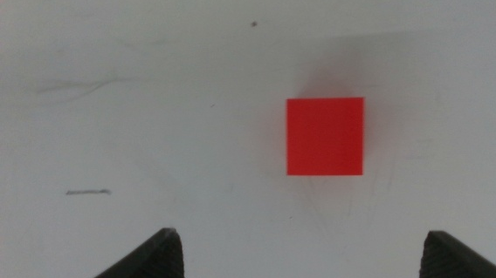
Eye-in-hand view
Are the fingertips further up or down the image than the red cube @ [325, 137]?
down
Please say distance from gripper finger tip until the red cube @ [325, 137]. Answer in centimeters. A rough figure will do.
14
